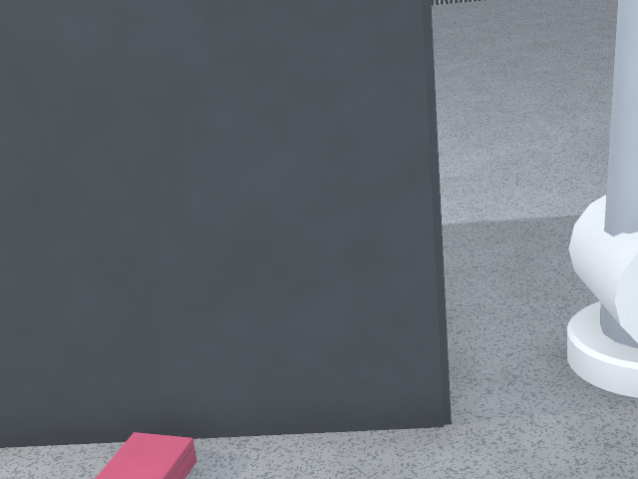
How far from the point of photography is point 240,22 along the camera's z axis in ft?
2.161

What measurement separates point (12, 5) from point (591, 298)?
24.84 inches

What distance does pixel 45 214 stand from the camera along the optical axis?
722 millimetres

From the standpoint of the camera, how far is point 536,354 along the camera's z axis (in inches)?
34.22

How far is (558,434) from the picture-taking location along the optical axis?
2.449 ft

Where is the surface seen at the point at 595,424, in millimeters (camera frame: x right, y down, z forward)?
(225, 150, 755)

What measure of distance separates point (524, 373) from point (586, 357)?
0.062m

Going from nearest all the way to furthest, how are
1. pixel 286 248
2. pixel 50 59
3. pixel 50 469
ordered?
pixel 50 59
pixel 286 248
pixel 50 469

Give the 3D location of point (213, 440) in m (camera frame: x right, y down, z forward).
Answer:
(-0.089, 0.170, 0.785)

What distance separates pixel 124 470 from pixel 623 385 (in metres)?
0.416

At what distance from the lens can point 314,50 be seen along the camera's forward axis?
26.10 inches

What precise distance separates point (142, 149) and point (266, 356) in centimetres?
19.6

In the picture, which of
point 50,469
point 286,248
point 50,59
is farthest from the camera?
point 50,469

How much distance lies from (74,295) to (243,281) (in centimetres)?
13.9

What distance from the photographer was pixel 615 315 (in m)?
0.763

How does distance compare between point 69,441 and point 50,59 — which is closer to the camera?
point 50,59

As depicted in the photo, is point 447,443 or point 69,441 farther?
point 69,441

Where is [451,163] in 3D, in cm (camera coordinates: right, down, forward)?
(20.7, -11.9, 145.2)

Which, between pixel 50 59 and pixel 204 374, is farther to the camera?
pixel 204 374

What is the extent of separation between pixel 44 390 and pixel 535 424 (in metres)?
0.411

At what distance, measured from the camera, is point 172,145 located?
0.695 metres

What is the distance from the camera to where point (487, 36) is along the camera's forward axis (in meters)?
2.470

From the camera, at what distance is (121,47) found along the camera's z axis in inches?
26.39
